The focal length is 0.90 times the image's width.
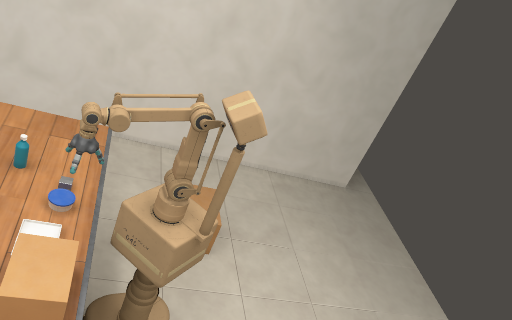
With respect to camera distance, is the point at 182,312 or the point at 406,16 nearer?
the point at 182,312

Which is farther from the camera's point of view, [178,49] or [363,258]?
[363,258]

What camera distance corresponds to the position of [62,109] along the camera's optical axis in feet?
14.02

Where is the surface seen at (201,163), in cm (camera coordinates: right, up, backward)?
(-55.8, -3.6, -471.2)

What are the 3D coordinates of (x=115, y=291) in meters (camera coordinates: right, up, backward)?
(-0.932, -0.873, -3.053)

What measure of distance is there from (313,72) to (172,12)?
1.45 metres

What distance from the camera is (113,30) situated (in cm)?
394.4

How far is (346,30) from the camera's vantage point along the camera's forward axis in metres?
4.31

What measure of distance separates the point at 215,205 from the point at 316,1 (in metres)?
2.71

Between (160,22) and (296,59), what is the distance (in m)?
1.30

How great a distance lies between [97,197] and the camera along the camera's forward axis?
7.575 feet

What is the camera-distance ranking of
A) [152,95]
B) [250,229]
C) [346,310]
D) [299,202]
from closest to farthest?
[152,95] < [346,310] < [250,229] < [299,202]

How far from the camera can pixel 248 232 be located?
4081 millimetres

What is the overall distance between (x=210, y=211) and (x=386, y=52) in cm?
312.8

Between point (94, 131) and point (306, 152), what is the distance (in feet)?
11.40

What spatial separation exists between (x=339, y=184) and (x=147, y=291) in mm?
3384

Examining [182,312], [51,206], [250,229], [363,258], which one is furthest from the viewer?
[363,258]

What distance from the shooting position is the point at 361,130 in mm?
4999

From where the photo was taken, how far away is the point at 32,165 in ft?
7.65

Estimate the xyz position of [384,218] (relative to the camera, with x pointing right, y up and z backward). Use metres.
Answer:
(1.450, -0.660, -5.191)

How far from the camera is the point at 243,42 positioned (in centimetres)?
420.3

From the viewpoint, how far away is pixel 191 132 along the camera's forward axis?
6.288 ft
